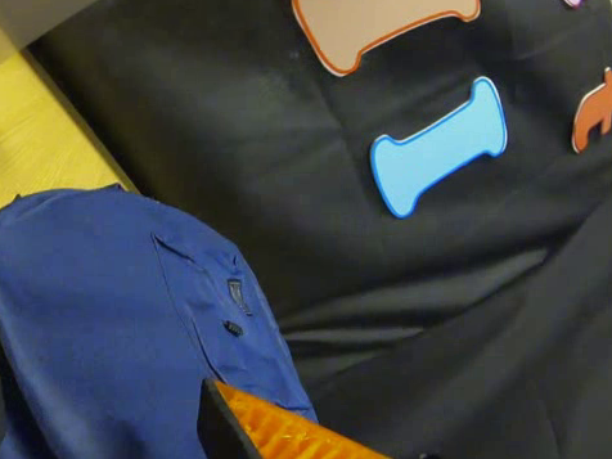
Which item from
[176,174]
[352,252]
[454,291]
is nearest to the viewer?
[176,174]

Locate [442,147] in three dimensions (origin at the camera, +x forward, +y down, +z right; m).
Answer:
(0.659, -0.144, 0.242)

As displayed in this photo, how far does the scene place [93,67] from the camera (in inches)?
17.95

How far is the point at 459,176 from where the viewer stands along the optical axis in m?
0.701

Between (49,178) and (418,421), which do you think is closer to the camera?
(49,178)

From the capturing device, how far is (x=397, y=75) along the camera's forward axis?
22.37 inches

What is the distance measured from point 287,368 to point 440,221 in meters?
0.446

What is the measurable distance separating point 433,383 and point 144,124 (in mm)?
779

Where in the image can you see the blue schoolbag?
(116,319)

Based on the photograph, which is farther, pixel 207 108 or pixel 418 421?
pixel 418 421

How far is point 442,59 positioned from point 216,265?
0.481 metres

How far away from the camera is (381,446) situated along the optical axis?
0.739m

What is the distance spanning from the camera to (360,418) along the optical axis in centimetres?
79.9

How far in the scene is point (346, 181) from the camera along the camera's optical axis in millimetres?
653

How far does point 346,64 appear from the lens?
54.1 centimetres

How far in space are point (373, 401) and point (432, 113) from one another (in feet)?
2.049

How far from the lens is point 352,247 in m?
0.737

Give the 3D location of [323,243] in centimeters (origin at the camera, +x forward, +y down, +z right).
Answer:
(72.0, 2.7, 3.1)
